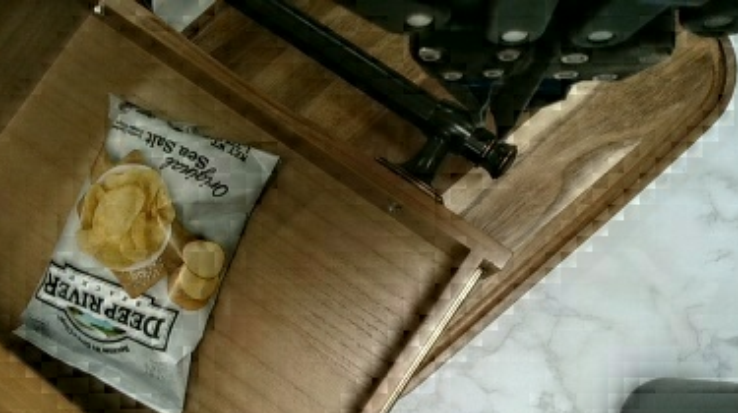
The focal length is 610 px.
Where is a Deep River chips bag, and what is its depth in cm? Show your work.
Pixel: (117, 313)
Endpoints: (96, 376), (192, 126)
Span in pixels = √((192 − 96)² + (376 − 126)²) = 268 px
Actual span ≈ 17.5 cm
Distance = focal length × actual span ÷ span in pixels = 610 × 17.5 ÷ 268 = 39.8 cm
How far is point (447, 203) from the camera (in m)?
0.436
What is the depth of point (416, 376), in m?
0.420
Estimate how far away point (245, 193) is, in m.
0.403
